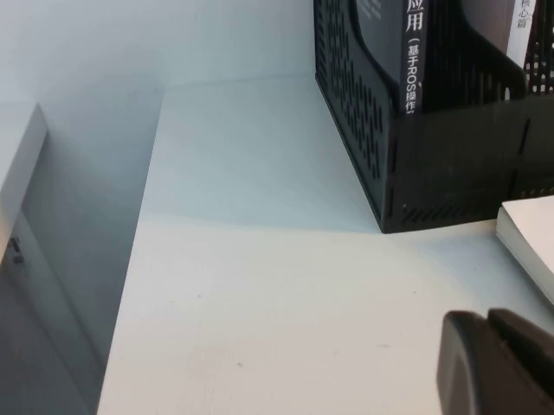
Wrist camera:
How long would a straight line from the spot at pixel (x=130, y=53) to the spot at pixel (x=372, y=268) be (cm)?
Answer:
about 37.8 cm
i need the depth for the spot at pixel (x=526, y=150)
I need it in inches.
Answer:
about 13.9 in
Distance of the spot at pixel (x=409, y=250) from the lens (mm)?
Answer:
about 350 mm
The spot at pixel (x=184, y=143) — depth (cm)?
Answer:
about 49.6 cm
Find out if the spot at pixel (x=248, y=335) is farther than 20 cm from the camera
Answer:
yes
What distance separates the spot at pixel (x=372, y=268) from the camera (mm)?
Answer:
about 342 mm
